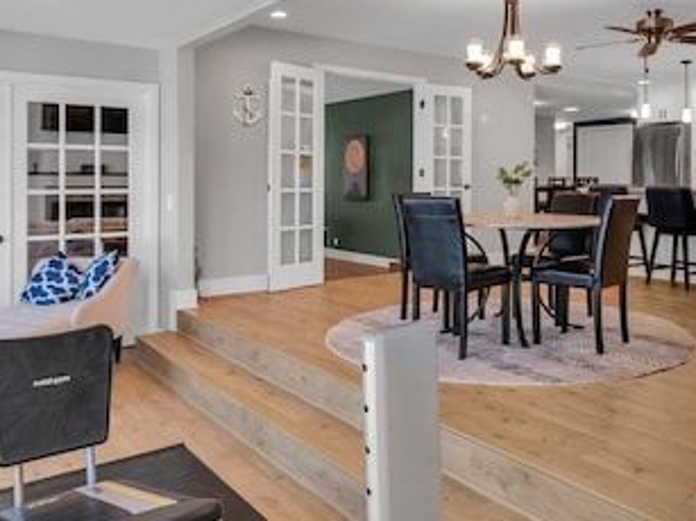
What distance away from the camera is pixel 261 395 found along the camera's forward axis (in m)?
4.05

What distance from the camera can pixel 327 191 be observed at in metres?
10.0

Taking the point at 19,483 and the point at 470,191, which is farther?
the point at 470,191

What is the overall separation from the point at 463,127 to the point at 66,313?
13.7ft

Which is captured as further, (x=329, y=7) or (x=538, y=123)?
(x=538, y=123)

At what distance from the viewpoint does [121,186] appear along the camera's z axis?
5.84 meters

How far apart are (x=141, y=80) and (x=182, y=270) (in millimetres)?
1515

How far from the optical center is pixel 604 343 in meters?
3.98

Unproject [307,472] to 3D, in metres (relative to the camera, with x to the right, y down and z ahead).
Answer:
(-0.15, 0.92, 3.29)

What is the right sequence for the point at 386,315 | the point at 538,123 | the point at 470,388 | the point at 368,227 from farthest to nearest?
the point at 538,123
the point at 368,227
the point at 386,315
the point at 470,388

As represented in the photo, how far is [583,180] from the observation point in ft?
38.1

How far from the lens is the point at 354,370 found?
12.3 ft

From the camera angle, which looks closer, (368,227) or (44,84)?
(44,84)

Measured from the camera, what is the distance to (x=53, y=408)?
8.91 feet

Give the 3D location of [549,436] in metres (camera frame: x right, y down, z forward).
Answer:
(0.79, 0.68, 2.71)

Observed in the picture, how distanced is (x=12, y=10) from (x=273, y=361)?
2.77 metres

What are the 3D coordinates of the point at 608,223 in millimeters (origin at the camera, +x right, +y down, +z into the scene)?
(1437, -201, 3644)

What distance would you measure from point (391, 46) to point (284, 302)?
2.64 m

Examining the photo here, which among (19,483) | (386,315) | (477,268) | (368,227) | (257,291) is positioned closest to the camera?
(19,483)

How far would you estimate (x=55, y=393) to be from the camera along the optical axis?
8.90ft

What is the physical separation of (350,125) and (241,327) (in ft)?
17.1

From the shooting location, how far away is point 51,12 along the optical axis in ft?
15.2

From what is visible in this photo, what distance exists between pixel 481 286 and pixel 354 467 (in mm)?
1359
